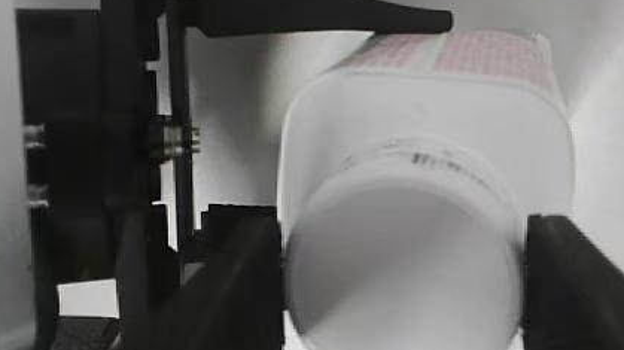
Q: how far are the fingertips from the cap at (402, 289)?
0.7 centimetres

